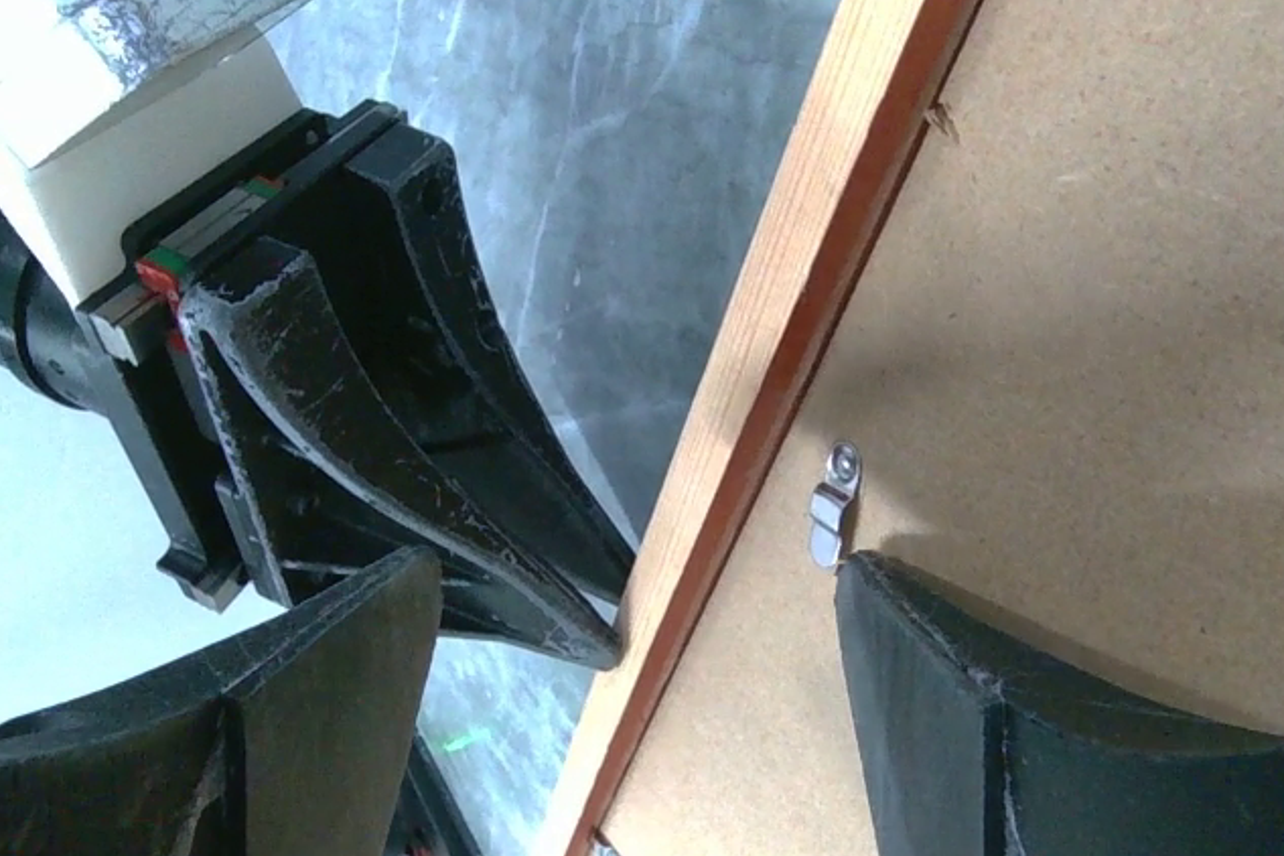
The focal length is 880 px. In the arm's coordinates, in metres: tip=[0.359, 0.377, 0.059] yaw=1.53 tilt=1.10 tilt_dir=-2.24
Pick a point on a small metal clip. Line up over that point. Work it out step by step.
Small metal clip: at (838, 489)
Spot straight below the gripper: (794, 526)
Error right in the picture ≈ 0.011 m
Error up in the picture ≈ 0.011 m
Picture right, in the arm's axes = (cos(yaw), sin(yaw)) = (cos(1.53), sin(1.53)) = (0.041, 0.999)
Picture up, in the arm's axes = (-sin(yaw), cos(yaw)) = (-0.999, 0.041)
Move = error right × picture right + error up × picture up = 0.011 × (0.041, 0.999) + 0.011 × (-0.999, 0.041) = (-0.011, 0.011) m
Target = tip + move = (0.359, 0.377) + (-0.011, 0.011) = (0.348, 0.388) m
Distance to move = √((-0.011)² + 0.011²) = 0.016 m
Lined up already (within 0.02 m)? 0.016 < 0.02, so yes
